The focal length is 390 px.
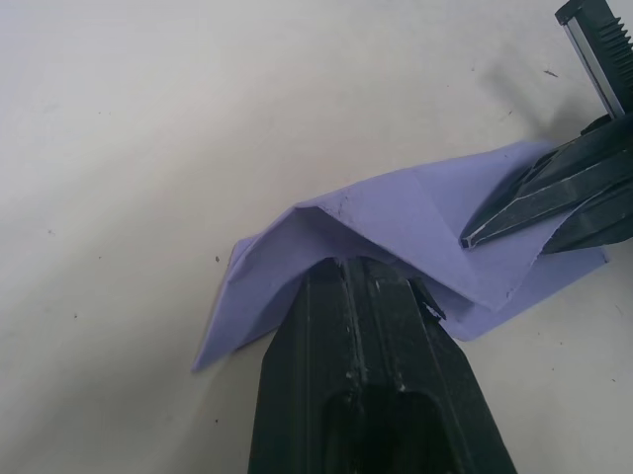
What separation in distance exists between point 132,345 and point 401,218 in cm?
7.0

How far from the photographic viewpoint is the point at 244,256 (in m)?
0.089

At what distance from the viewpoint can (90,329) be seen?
84mm

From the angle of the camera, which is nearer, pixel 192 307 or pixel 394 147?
pixel 192 307

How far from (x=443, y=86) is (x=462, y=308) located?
3.74 inches

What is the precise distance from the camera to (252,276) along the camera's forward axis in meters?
0.089

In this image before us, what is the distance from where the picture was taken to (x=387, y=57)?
0.153 metres

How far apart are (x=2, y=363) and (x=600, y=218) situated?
15.6cm

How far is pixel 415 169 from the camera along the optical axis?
111mm

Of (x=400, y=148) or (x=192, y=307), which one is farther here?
(x=400, y=148)

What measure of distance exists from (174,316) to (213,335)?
11 millimetres

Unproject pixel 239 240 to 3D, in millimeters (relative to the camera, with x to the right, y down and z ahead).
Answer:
(-20, 1, 101)

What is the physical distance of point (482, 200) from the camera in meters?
0.121

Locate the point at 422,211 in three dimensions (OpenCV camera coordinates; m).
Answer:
(0.028, -0.007, 0.105)

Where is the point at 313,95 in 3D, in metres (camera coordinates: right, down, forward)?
(-0.001, -0.048, 0.131)

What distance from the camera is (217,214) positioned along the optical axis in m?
0.102

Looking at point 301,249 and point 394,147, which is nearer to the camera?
point 301,249

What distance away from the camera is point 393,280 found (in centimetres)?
7.3

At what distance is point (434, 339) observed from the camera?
0.066m

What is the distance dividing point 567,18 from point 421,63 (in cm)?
5.3

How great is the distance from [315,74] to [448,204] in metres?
0.066
